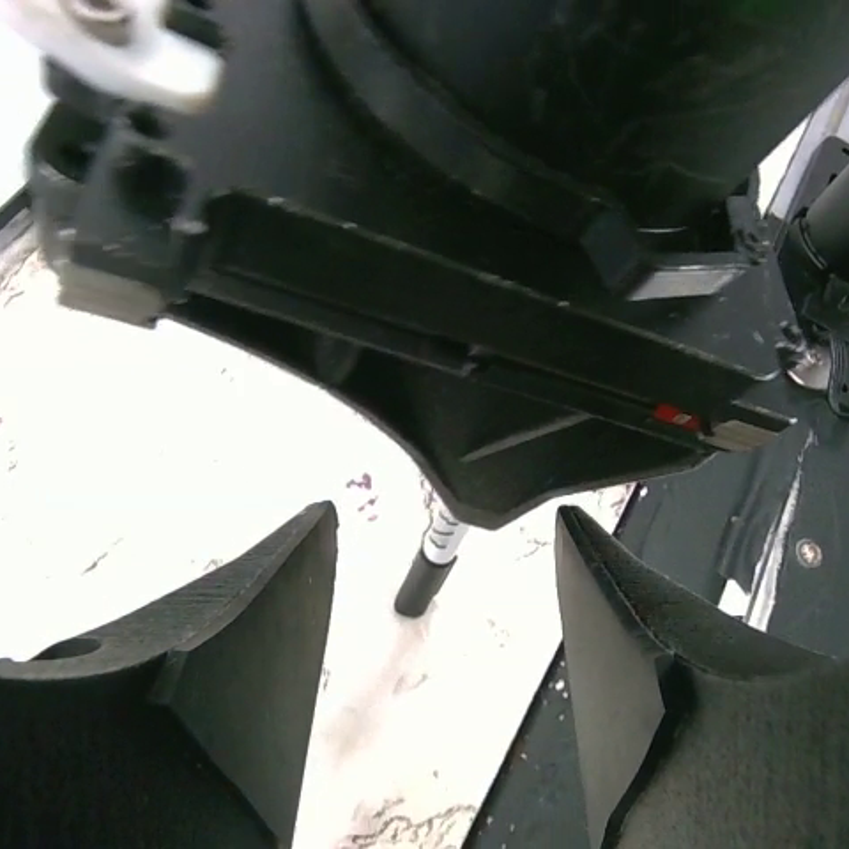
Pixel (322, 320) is 173 mm above the work surface.
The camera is 241 mm above the work surface.
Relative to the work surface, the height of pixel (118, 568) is 0 mm.
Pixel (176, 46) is 196 mm above the work surface.
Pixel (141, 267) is 189 mm above the work surface.
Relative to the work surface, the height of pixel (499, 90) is 200 mm.
